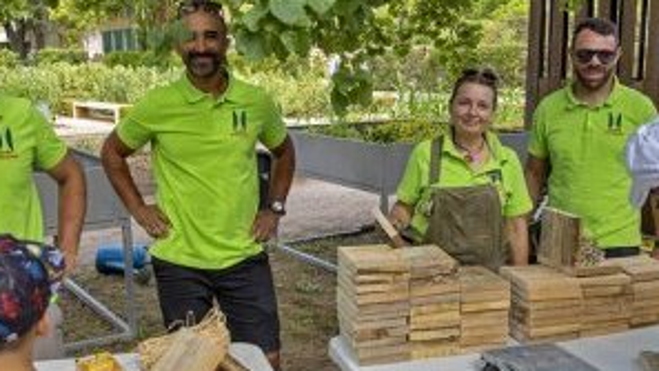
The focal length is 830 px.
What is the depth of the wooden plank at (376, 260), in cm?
255.2
